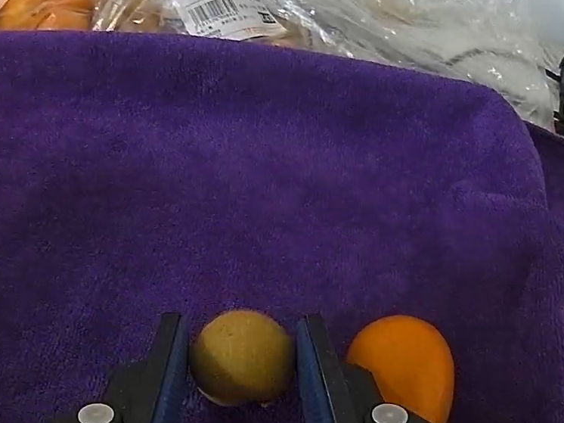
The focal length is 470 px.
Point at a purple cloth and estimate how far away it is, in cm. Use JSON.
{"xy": [193, 184], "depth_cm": 17.9}
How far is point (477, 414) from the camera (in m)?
0.12
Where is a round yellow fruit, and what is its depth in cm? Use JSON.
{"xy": [241, 356], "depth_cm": 10.8}
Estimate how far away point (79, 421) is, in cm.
7.4
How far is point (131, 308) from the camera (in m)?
0.14
